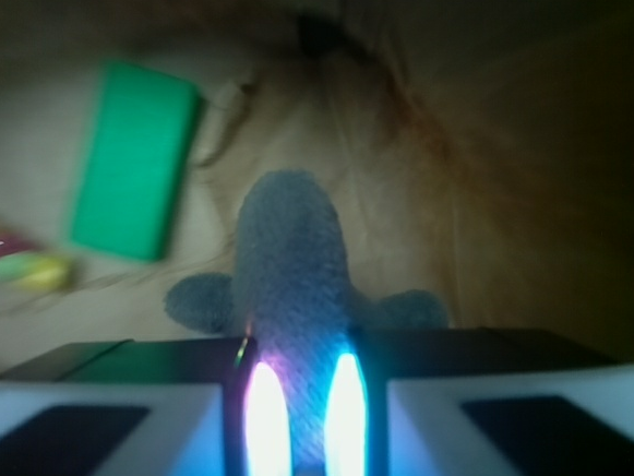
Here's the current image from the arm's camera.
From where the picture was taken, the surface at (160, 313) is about 127 millimetres away.
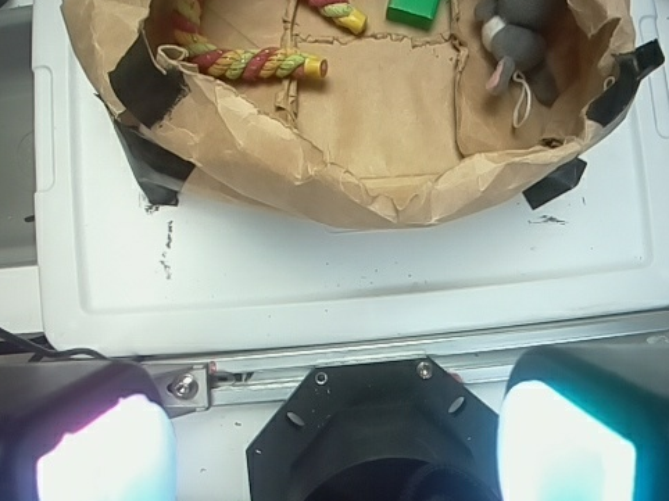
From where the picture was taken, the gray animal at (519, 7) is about 248 millimetres away.
